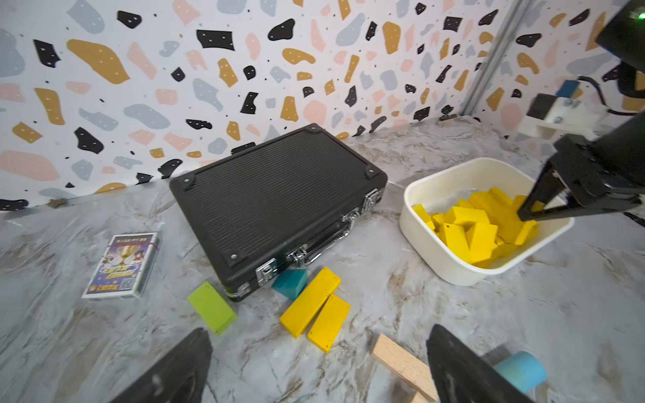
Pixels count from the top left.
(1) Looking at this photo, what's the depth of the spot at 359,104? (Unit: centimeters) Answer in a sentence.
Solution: The camera sees the spot at 359,104 at a depth of 55 centimeters.
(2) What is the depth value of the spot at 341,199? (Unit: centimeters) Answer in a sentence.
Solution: The spot at 341,199 sits 34 centimeters from the camera.
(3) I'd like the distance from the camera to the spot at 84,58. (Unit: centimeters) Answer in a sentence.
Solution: The z-distance from the camera to the spot at 84,58 is 31 centimeters.
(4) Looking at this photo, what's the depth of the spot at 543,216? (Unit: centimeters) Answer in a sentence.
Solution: The camera is separated from the spot at 543,216 by 27 centimeters.
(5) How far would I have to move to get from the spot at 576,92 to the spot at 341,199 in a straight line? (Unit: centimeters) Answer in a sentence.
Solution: The spot at 576,92 and the spot at 341,199 are 30 centimeters apart.
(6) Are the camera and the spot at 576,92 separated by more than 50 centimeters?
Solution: nope
